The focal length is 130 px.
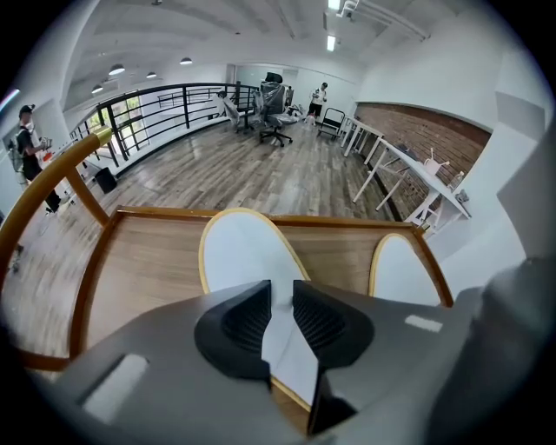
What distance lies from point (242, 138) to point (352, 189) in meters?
2.025

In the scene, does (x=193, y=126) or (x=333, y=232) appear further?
(x=193, y=126)

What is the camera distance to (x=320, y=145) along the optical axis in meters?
2.645

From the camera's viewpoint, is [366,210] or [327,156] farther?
[327,156]

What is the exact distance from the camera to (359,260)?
0.173m

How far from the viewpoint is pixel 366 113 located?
2.836 meters

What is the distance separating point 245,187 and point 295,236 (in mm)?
1192

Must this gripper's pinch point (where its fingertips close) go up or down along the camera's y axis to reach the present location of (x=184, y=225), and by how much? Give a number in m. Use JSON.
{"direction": "up", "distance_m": 0.043}

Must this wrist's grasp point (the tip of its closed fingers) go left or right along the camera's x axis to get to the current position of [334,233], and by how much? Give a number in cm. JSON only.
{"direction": "right", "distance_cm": 8.0}

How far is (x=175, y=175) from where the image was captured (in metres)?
1.214

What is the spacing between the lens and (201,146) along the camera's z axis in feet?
5.677

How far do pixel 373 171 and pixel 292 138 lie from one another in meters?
2.013

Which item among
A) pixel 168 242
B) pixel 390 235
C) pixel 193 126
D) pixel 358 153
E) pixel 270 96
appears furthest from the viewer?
pixel 358 153

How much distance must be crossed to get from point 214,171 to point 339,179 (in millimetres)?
1643

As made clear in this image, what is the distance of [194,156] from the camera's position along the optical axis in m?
1.510

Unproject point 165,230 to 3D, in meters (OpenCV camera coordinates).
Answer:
(-0.155, 0.017, 0.145)

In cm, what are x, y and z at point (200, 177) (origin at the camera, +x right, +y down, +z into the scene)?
(-84.6, -43.2, 124.7)

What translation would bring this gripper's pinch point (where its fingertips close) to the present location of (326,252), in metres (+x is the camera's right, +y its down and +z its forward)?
(0.057, -0.005, 0.063)

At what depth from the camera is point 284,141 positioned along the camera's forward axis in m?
2.362

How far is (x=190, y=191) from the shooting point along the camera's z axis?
109.6cm

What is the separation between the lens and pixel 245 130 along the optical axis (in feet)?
8.078

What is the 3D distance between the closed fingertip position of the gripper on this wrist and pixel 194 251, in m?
0.116

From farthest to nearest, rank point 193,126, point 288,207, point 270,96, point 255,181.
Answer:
point 193,126 → point 270,96 → point 255,181 → point 288,207

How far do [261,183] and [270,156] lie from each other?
730 millimetres

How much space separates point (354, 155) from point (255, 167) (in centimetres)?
263.2

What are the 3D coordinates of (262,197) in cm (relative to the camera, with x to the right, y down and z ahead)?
(-15.6, -19.1, 121.2)

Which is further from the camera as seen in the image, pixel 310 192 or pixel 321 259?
pixel 310 192
